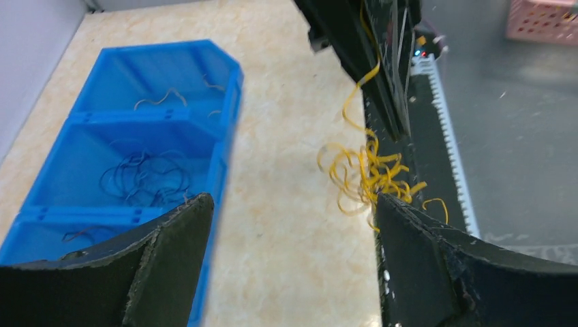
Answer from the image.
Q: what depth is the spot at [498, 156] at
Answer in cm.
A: 44 centimetres
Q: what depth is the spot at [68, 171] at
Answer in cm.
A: 43 centimetres
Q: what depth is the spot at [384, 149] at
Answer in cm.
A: 47 centimetres
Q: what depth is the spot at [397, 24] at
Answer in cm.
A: 16 centimetres
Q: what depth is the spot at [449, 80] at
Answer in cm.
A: 51 centimetres
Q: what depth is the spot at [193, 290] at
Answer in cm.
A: 12 centimetres
